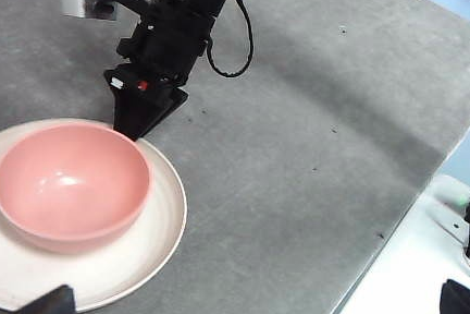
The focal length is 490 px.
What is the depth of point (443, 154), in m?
0.653
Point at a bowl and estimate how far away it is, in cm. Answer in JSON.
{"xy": [73, 186], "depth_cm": 46.7}
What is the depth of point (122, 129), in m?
0.505
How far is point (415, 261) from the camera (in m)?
0.510
